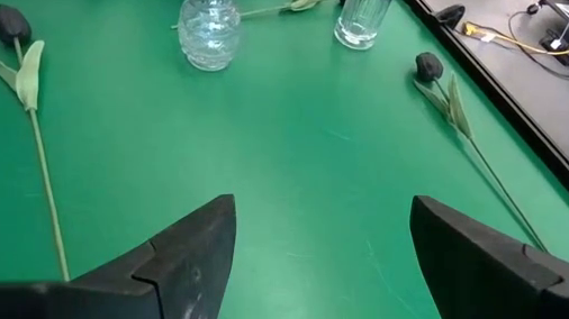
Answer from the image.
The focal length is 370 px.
Q: If someone looked at this image through the back of the sheet, on which side of the pale leaf at (430, 96) would they see the dark tulip at (10, 26), right or left?
A: Right.
Q: Which direction, right or left, should a viewer glance to move from the pale leaf at (430, 96) over to the dark tulip at (10, 26) in this picture?
A: Left.
